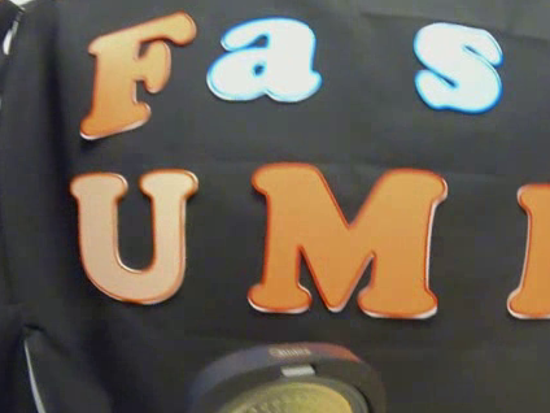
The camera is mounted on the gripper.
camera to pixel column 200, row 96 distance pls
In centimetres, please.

87.4 cm

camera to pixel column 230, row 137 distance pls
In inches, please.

33.5 in

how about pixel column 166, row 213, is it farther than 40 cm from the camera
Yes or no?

Yes

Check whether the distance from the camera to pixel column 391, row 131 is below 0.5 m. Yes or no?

No

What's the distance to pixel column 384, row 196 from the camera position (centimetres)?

77.3 cm

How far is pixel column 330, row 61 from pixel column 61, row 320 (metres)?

0.942 m

